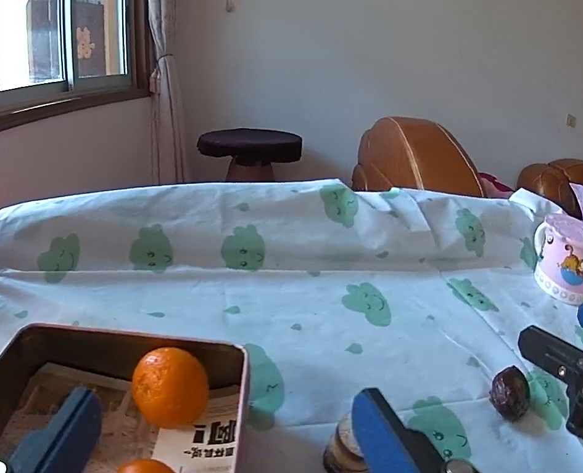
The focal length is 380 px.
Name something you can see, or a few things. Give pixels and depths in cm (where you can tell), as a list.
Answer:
- pink cartoon cup [569, 260]
- dark wrinkled fruit [509, 393]: 21.3 cm

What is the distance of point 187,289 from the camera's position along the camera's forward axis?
327 millimetres

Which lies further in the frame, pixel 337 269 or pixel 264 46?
pixel 264 46

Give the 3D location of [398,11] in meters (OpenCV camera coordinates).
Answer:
(0.753, -1.487, 2.096)

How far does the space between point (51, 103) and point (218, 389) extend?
156.7 cm

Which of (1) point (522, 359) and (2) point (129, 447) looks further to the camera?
(1) point (522, 359)

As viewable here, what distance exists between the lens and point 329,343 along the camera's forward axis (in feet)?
0.917

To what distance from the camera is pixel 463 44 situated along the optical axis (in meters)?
2.117

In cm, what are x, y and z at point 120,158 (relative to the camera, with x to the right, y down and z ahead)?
(-91.1, -45.3, 188.8)

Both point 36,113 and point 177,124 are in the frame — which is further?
point 177,124

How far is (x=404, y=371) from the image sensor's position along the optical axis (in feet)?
0.846

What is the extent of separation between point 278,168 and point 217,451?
2.469 meters

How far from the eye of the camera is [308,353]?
26.6cm

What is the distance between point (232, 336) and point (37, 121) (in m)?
1.451

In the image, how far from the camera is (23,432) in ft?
0.532

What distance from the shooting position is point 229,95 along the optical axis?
2398 millimetres

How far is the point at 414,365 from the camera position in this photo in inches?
10.38

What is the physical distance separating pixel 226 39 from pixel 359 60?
0.874 metres
